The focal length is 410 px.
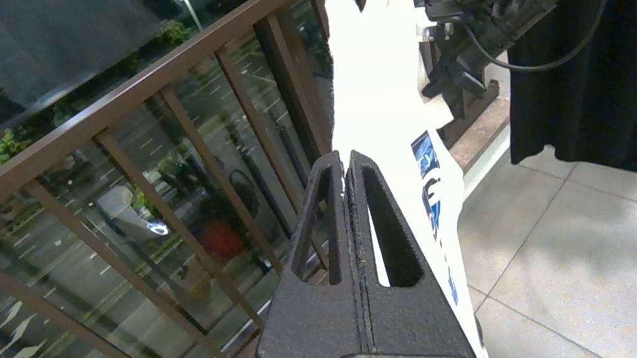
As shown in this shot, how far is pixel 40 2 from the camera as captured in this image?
57.4 cm

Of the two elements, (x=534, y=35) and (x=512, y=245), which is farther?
(x=512, y=245)

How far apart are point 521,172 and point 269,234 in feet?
3.661

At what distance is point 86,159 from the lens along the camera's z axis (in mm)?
663

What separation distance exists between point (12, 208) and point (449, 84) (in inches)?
26.92

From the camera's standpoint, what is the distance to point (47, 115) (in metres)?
0.624

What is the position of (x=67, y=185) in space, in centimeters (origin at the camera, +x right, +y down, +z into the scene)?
(-41.3, 1.1, 65.5)

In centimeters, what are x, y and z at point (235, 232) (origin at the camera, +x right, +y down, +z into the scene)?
(-19.3, 12.4, 94.5)

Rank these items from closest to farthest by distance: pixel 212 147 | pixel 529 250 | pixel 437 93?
pixel 437 93, pixel 212 147, pixel 529 250

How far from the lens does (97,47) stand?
2.114 ft

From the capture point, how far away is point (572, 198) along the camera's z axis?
148.1 cm

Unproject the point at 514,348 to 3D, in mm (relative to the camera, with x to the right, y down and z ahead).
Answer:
(565, 488, 1178)

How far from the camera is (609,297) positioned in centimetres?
120.6

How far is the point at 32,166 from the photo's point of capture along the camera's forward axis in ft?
1.918

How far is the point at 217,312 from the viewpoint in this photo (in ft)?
3.215

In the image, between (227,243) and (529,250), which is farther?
(529,250)

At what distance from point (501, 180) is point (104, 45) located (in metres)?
1.469

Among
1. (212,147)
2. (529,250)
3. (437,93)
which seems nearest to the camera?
(437,93)

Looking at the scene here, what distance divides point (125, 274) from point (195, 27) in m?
0.486

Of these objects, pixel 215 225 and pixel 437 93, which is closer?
pixel 437 93

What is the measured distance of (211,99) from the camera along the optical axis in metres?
0.796

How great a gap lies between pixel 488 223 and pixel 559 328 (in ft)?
1.402

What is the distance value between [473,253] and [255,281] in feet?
2.638
